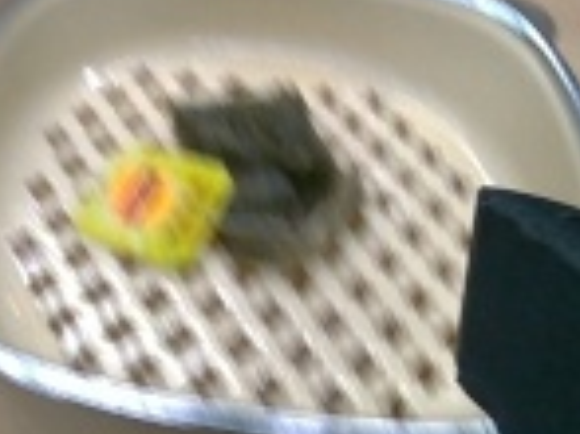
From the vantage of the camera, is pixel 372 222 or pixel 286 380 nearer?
pixel 286 380

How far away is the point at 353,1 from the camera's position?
238 mm

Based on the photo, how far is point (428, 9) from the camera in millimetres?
235

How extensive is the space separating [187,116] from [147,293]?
51 millimetres

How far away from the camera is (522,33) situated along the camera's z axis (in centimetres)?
22.4

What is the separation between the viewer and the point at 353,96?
0.240m

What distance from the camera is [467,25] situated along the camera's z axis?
231 mm

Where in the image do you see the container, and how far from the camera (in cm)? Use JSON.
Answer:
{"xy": [246, 376], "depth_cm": 17.7}

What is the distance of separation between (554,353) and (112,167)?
0.446 ft

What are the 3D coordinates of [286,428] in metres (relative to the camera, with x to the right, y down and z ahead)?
(-0.001, 0.034, 0.145)

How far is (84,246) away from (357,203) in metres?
0.066

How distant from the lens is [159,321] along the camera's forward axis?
183 millimetres

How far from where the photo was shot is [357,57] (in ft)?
0.795

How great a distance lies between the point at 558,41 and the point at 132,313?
1.097 ft

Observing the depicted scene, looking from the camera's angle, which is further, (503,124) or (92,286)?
(503,124)

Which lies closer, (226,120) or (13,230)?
(13,230)

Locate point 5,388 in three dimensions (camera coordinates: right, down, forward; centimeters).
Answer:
(-5.0, 3.1, 14.8)

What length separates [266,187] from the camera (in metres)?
0.199
